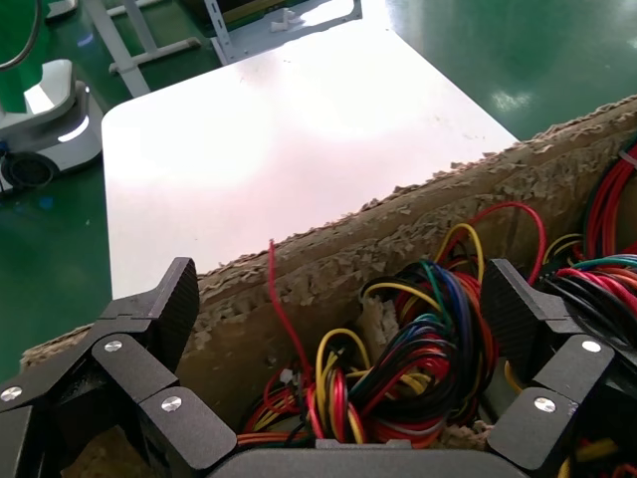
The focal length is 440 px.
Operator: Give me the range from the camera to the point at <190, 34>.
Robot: 249.4 cm
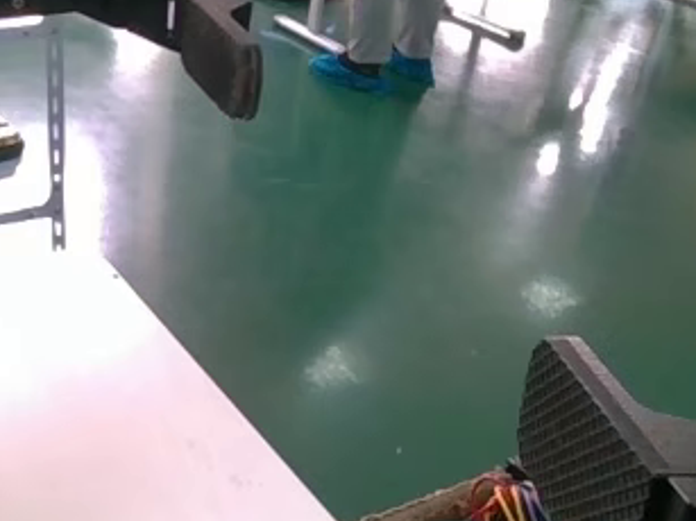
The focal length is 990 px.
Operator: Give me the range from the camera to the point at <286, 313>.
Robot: 227.5 cm
